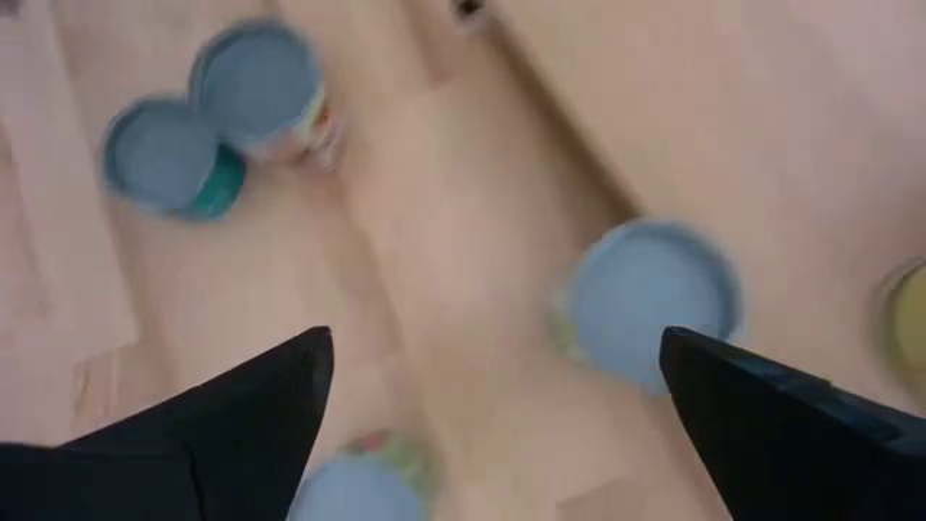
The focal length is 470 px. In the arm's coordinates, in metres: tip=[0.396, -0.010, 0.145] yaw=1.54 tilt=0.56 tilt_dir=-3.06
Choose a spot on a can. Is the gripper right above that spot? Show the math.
Can: at (258, 93)
Where the gripper would land: (497, 350)
Offset right in the image ≈ -0.118 m
Offset up in the image ≈ 0.124 m
Image right, in the arm's axes = (cos(yaw), sin(yaw)) = (cos(1.54), sin(1.54)) = (0.031, 1.000)
Image up, in the arm's axes = (-sin(yaw), cos(yaw)) = (-1.000, 0.031)
Move = offset right · image right + offset up · image up = -0.118 · (0.031, 1.000) + 0.124 · (-1.000, 0.031) = (-0.128, -0.114) m
Target = tip + move = (0.396, -0.010) + (-0.128, -0.114) = (0.268, -0.124) m
Distance to move = √((-0.128)² + (-0.114)²) = 0.171 m
Lined up (within 0.02 m)? 0.171 ≥ 0.02, so no
